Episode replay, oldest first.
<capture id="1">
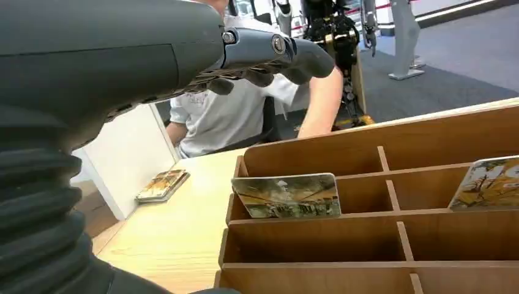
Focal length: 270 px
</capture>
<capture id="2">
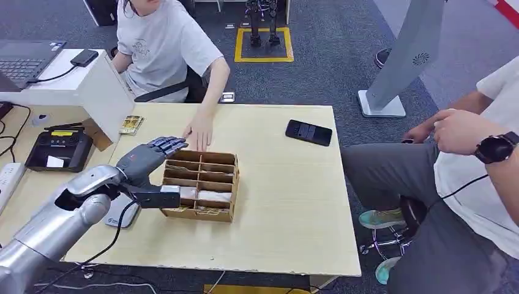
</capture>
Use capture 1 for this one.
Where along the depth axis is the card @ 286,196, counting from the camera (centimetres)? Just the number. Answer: 13.8
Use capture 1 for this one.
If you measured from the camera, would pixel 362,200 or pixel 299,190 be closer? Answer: pixel 299,190
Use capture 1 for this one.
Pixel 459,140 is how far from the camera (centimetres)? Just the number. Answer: 16.1
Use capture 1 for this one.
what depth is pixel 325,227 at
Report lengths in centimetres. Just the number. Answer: 14.4
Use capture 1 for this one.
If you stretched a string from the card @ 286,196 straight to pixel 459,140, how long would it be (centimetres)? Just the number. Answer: 11.4
